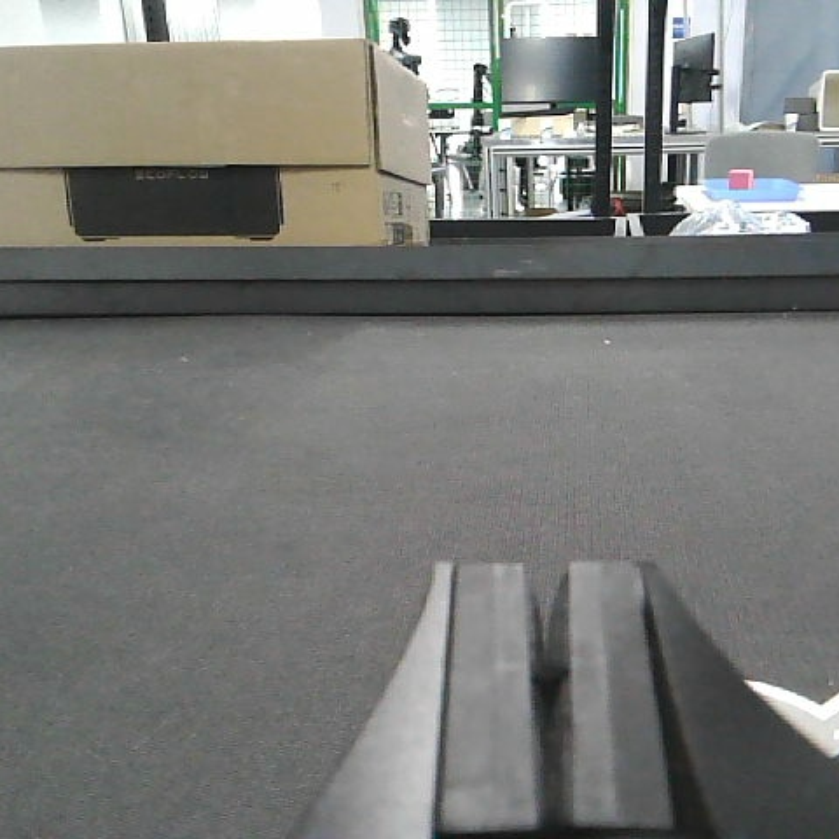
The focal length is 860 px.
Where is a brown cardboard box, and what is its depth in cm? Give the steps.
Location: (228, 140)
Edges: (207, 45), (208, 244)
Size in the image = sqrt((208 - 207)^2 + (244 - 45)^2) = 199 px
True size: about 20.7 cm
Distance from the camera = focal length * true size / size in the image = 860 * 20.7 / 199 = 89.5 cm
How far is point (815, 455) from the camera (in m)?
0.576
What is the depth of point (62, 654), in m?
0.392
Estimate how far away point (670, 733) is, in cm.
8.2
